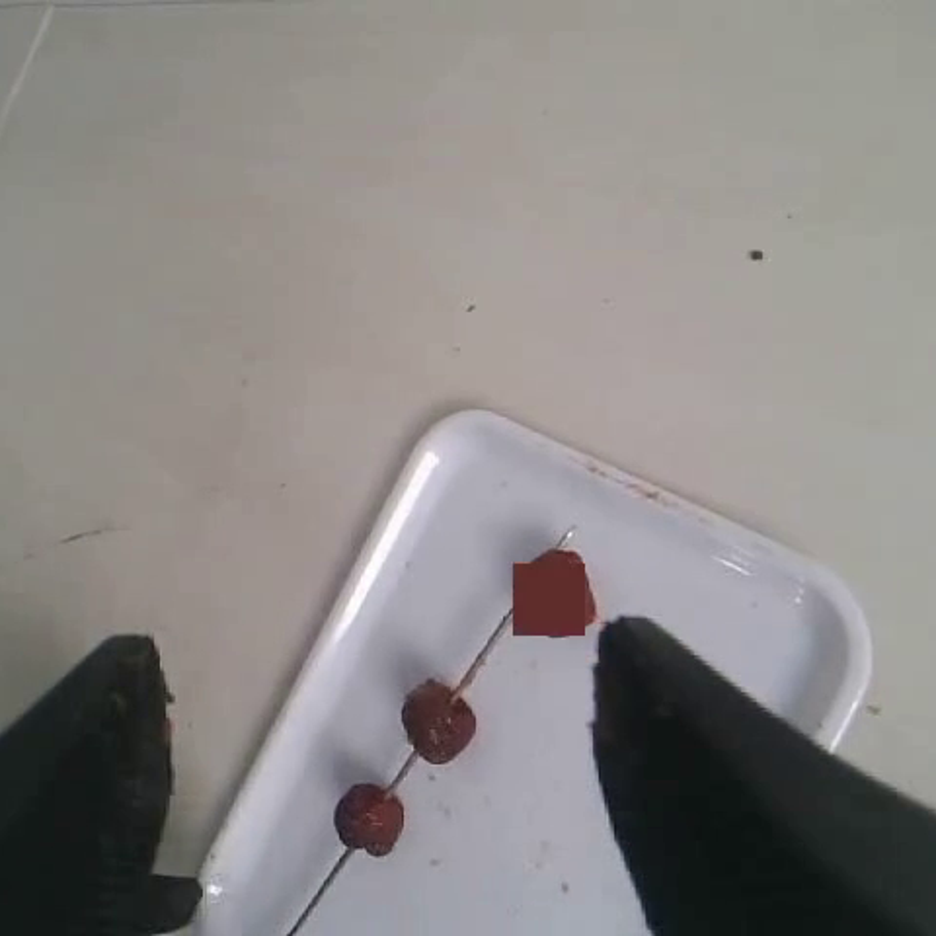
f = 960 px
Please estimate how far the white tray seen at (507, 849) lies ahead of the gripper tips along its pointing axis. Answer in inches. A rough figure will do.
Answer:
7
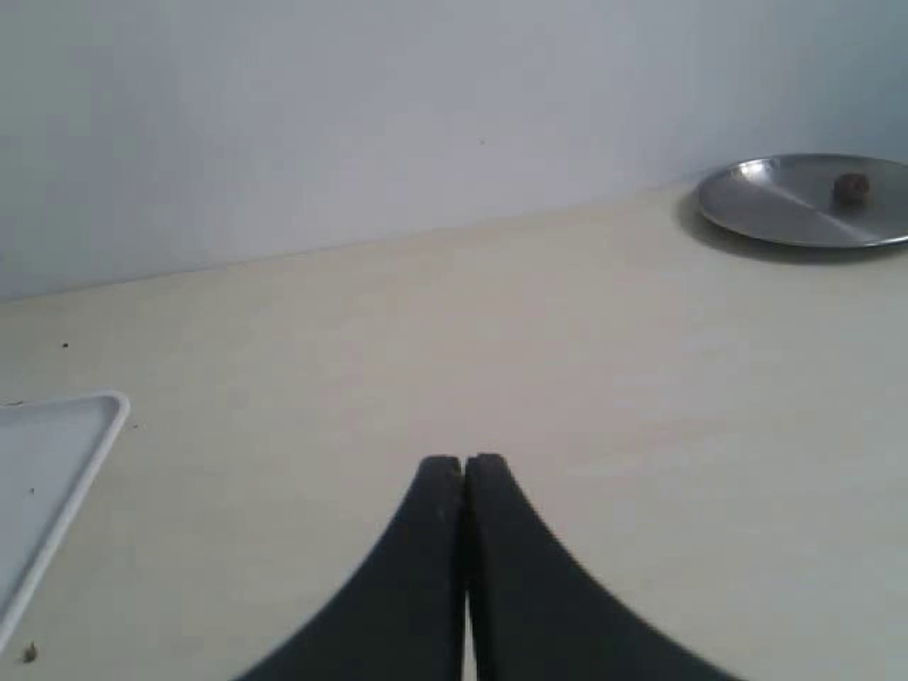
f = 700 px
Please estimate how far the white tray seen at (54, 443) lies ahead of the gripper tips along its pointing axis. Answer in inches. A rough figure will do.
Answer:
12
